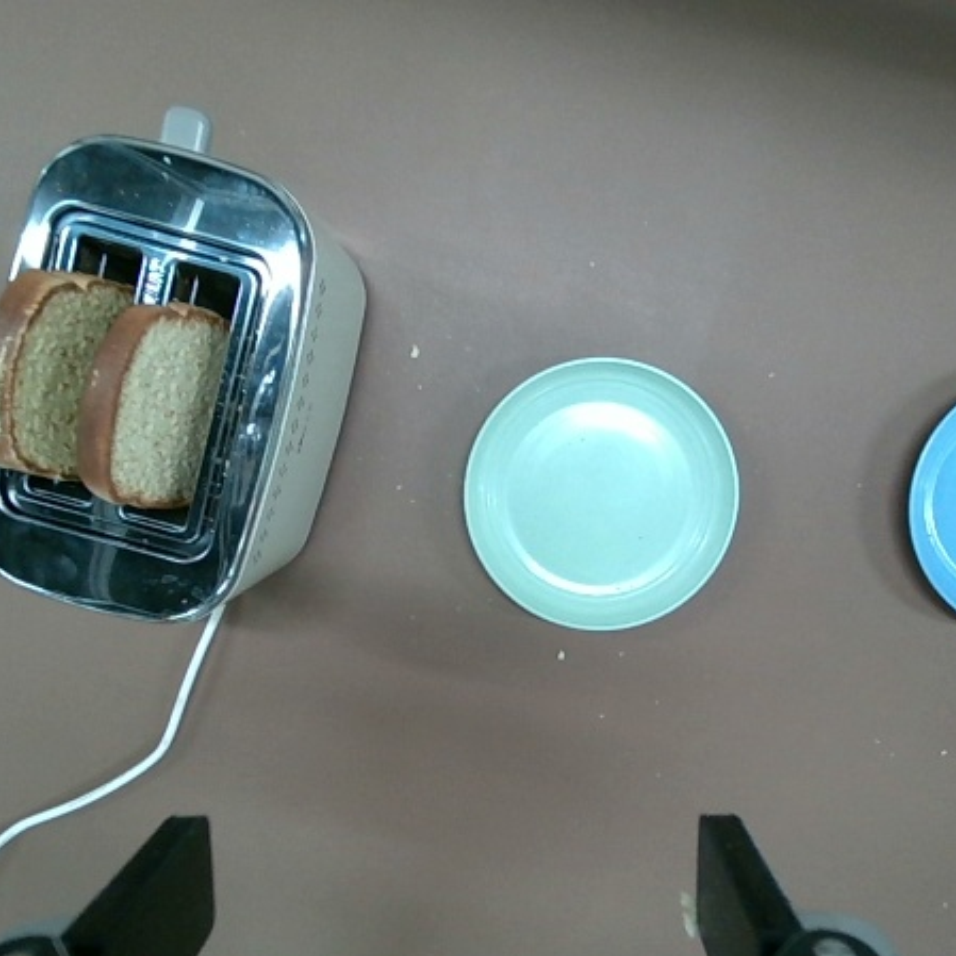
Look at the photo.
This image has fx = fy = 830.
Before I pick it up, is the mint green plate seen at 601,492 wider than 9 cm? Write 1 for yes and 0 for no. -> 1
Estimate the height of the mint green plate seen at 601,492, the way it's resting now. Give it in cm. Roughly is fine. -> 2 cm
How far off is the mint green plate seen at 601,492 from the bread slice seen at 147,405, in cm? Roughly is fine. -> 32 cm
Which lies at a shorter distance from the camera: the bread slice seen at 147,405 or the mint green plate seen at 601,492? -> The bread slice
